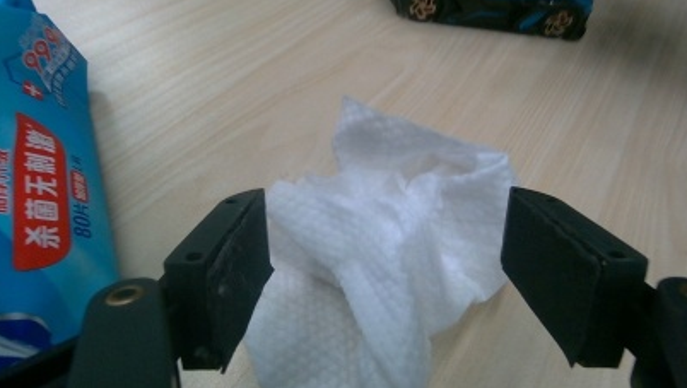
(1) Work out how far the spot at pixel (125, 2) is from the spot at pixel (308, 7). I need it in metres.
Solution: About 0.108 metres.
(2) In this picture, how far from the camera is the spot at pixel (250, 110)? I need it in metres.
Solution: About 0.185 metres.
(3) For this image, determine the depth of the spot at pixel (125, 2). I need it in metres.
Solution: About 0.220 metres.
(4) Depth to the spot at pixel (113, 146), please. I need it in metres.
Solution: About 0.166 metres.
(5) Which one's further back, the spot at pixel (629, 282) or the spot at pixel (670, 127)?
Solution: The spot at pixel (670, 127).
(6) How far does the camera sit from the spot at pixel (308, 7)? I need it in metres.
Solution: About 0.235 metres.
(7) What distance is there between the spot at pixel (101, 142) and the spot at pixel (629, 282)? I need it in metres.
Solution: About 0.192 metres.
